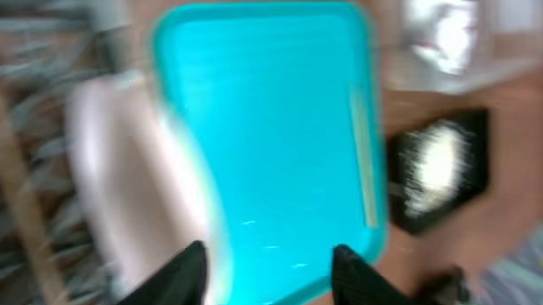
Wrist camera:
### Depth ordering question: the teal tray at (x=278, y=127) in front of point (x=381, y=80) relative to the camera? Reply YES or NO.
YES

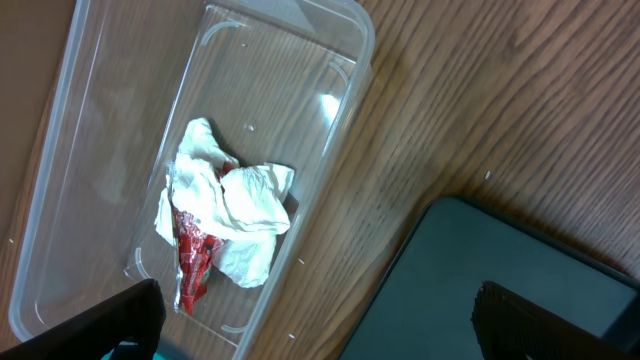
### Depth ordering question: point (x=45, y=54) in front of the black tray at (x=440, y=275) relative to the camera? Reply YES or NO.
NO

